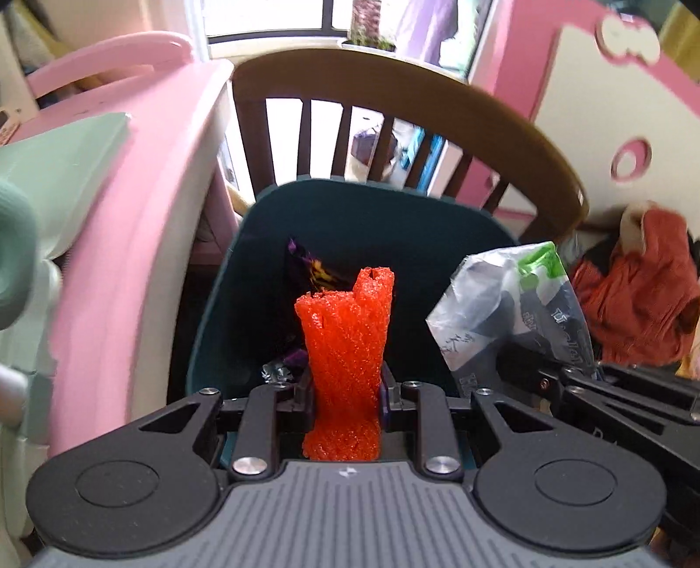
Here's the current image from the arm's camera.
Input: What distance separates the pink desk at pixel 145,183 from the camera? Use cm. Write none for anything that's not in the picture.
Output: 23.0
